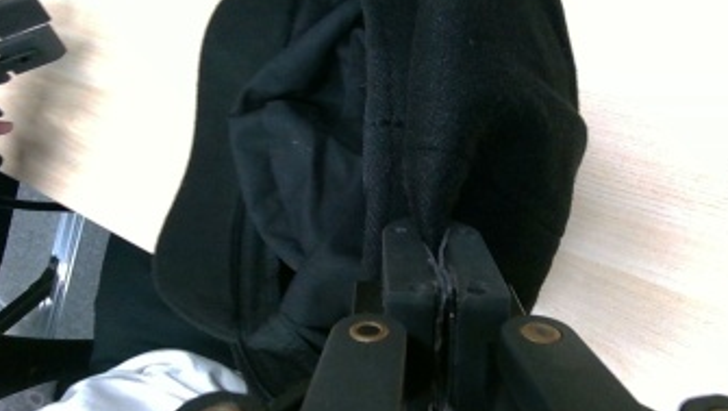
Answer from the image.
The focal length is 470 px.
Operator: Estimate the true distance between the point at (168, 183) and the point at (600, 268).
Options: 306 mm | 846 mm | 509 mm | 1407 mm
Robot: 306 mm
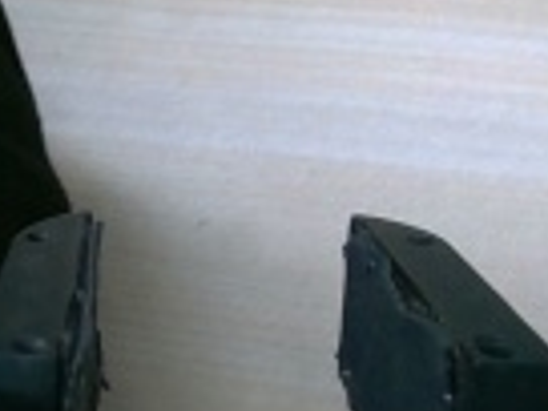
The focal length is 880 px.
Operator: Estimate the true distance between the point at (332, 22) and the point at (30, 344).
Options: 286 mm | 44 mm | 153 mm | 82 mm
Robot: 153 mm
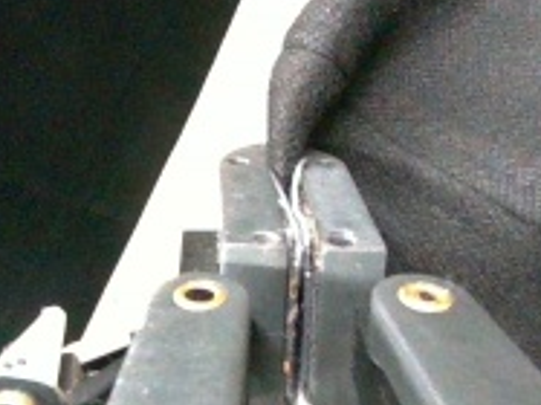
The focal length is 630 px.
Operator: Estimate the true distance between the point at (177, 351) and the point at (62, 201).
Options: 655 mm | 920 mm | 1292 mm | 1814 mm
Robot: 1292 mm
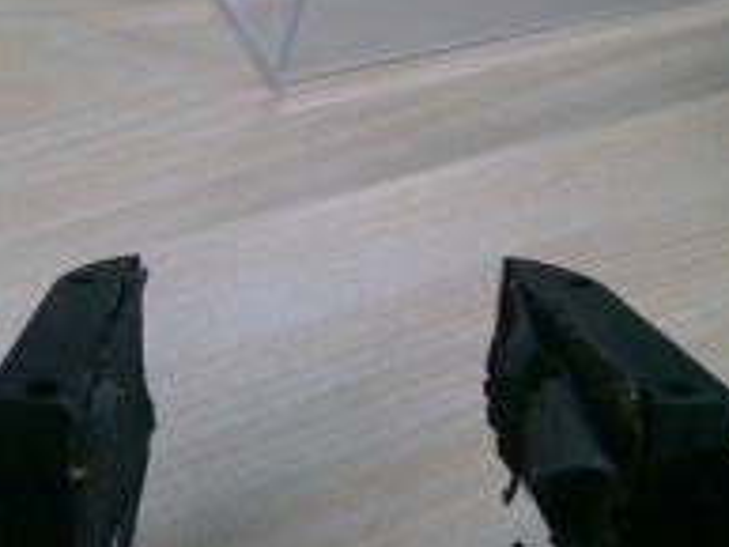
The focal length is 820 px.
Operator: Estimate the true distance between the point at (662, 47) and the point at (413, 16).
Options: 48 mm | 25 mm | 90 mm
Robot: 90 mm
